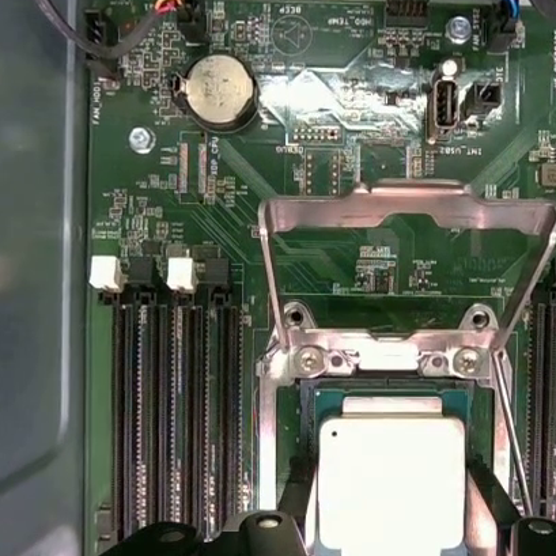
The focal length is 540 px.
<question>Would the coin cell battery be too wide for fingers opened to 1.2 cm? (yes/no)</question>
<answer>yes</answer>
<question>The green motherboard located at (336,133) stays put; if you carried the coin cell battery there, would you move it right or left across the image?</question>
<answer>right</answer>
